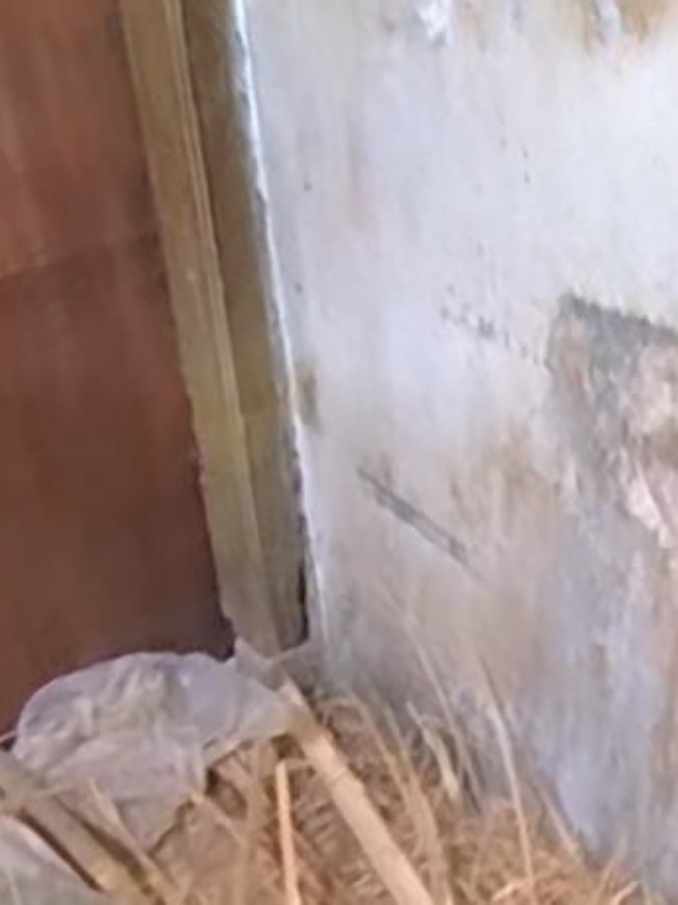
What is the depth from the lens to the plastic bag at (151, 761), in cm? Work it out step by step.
Opposite edges: (87, 819), (266, 665)
Real size parallel to the image plane ≈ 24.3 cm
Size in the image = sqrt((266 - 87)^2 + (819 - 665)^2) = 236 px
Focal length ≈ 1260 px
Depth = focal length * real size / size in the image = 1260 * 24.3 / 236 = 129.7 cm
